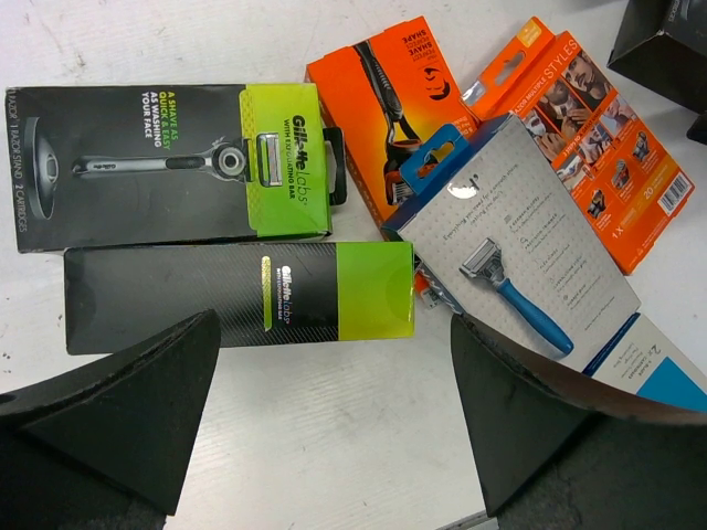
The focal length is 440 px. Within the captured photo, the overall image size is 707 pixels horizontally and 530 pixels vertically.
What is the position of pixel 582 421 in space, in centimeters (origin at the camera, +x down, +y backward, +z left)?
(2.3, -6.6, -3.6)

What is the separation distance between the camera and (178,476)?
0.12 meters

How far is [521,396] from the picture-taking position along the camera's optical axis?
0.09 metres

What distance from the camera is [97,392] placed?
0.08 meters

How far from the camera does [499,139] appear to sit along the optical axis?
0.28 m

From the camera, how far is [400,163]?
1.035 ft

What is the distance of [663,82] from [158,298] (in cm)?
43.1

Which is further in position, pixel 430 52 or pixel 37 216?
pixel 430 52

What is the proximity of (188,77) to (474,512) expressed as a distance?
40.7 cm

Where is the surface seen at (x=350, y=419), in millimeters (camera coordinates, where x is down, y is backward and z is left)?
(116, -336, 0)

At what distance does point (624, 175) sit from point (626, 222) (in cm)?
3.8

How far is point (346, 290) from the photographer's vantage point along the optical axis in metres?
0.23

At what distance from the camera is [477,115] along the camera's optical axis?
325 millimetres

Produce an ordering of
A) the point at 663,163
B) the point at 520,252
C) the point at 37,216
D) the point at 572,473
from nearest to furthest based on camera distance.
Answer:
the point at 572,473 → the point at 37,216 → the point at 520,252 → the point at 663,163

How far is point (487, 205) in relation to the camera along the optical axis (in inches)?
11.18

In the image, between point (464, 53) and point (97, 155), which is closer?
point (97, 155)

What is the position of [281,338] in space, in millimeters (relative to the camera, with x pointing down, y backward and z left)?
(36, -230, 37)

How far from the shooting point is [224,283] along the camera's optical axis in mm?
226

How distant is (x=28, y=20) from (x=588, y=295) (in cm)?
44.3

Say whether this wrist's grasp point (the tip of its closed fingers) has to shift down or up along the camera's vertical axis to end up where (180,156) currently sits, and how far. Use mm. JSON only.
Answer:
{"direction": "up", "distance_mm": 86}

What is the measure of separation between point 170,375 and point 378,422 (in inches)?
10.17

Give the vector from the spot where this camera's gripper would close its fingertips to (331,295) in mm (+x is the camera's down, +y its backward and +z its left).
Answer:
(-3, -85, 5)

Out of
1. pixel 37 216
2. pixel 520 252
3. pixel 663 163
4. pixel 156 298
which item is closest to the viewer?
pixel 156 298

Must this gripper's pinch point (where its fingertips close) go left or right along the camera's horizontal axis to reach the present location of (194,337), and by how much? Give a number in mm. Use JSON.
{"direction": "left", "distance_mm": 40}

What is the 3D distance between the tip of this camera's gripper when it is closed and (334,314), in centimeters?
8.5

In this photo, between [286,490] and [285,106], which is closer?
[285,106]

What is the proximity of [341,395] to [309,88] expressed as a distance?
0.22m
